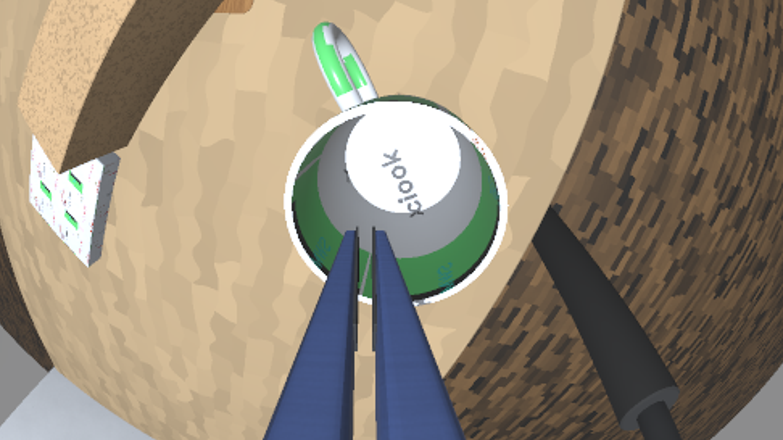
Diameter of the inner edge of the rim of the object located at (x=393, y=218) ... 84 millimetres
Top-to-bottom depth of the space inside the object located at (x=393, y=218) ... 85 millimetres
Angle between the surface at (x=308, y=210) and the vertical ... 1 deg
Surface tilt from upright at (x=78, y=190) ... 90 deg
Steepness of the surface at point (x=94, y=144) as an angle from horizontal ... 90 deg
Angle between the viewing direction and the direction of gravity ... 26 deg
